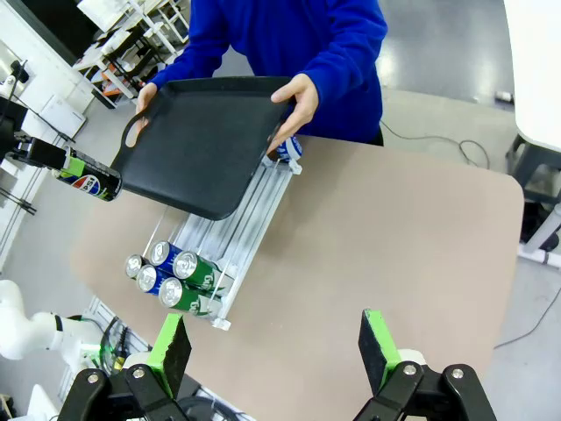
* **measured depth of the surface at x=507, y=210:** 48.8 cm
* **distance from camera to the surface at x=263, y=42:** 64.2 cm
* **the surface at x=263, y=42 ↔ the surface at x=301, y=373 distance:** 68.1 cm
